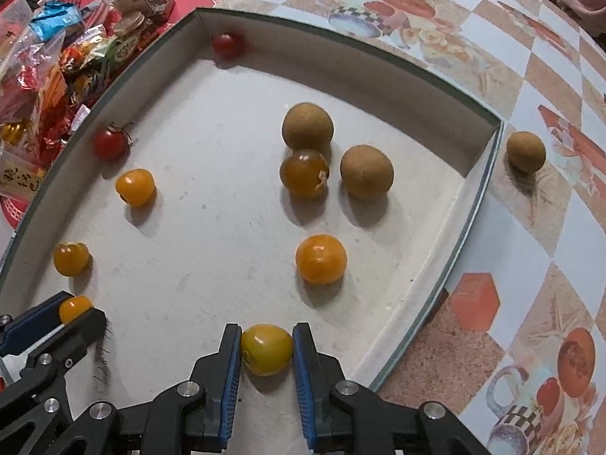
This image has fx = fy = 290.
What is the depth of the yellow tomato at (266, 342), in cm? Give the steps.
Real size ≈ 2.1 cm
Opposite edges: (266, 324), (266, 376)
Size in pixels = 376 - 324 = 52 px
Depth = focal length * real size / size in pixels = 290 * 2.1 / 52 = 11.7 cm
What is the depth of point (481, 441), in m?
0.103
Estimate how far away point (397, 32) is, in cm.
15.0
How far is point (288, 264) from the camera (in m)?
0.136
